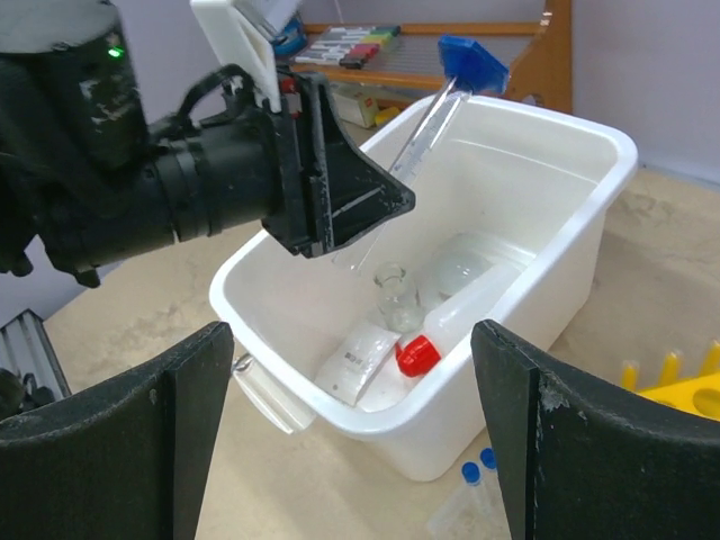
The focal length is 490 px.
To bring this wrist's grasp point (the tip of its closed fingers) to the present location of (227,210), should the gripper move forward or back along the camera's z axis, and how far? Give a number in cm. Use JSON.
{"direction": "forward", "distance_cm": 9.7}

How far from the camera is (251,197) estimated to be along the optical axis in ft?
0.82

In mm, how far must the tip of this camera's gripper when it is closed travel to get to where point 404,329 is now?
381

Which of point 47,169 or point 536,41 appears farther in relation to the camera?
point 536,41

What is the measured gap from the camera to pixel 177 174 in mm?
227

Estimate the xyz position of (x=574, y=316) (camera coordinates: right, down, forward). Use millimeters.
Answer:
(220, 48, 498)

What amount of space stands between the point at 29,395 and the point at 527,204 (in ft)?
2.08

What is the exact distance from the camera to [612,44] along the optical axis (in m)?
0.55

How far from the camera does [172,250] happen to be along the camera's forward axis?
77.6 cm

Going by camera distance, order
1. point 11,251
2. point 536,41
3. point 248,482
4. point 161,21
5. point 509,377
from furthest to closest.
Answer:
point 161,21, point 536,41, point 248,482, point 11,251, point 509,377

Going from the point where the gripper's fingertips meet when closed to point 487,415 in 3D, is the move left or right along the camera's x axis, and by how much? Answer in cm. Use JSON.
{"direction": "right", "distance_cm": 3.8}

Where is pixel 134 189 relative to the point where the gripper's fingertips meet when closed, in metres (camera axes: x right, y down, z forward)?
(-0.100, -0.054, 0.070)

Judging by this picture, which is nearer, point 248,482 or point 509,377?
point 509,377

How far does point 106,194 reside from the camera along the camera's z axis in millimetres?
209

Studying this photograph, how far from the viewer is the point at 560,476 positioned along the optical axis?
0.09 meters

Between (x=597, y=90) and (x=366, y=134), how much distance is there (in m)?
0.36

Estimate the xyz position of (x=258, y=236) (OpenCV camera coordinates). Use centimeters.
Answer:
(-9.3, -3.0, 44.3)

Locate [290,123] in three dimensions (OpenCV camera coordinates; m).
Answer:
(-0.034, -0.072, 0.238)

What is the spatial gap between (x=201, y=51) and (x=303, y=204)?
0.64m

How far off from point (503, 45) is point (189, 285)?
53.7 centimetres

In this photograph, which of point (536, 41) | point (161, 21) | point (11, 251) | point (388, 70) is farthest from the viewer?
point (161, 21)

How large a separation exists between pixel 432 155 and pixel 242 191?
0.32 m

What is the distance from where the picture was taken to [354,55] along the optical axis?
26.70 inches

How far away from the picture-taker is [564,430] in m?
0.08

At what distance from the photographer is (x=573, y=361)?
46.6cm

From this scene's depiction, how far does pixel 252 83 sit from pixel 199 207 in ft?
0.21

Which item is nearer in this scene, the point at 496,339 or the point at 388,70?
the point at 496,339
